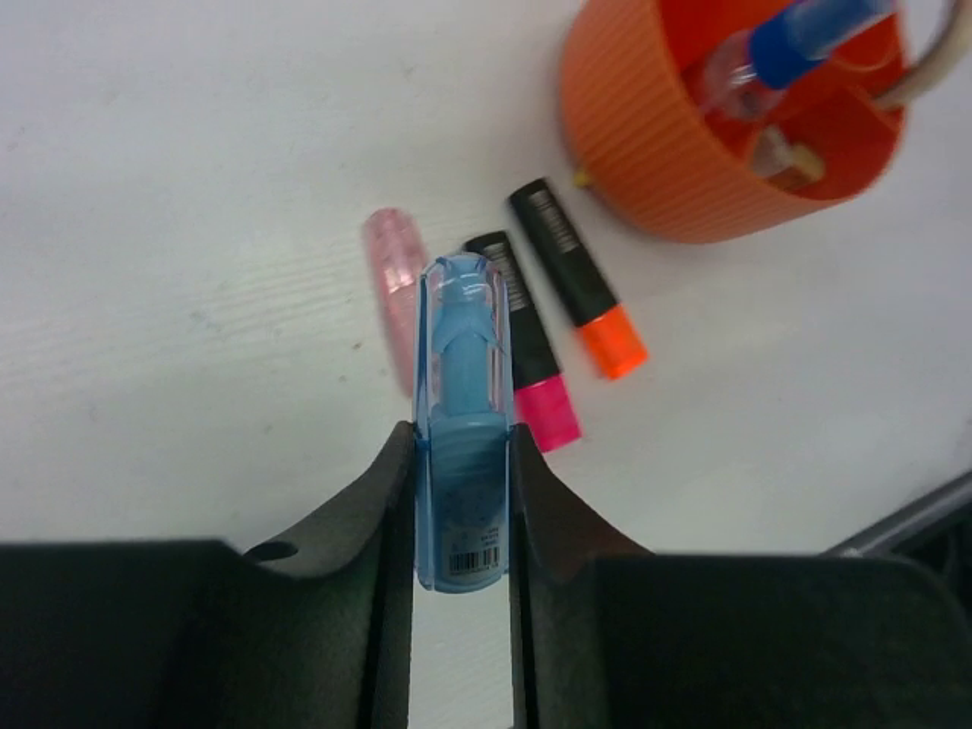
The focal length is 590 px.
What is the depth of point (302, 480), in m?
0.244
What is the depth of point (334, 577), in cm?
6.1
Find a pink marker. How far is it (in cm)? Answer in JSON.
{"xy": [392, 242], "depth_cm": 25.8}
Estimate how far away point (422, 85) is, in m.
0.280
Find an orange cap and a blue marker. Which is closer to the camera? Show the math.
Orange cap: pixel (609, 337), depth ~ 29.1 cm
Blue marker: pixel (463, 375), depth ~ 13.4 cm
Compare the depths: 13.4 < 29.1
Closer to the camera: blue marker
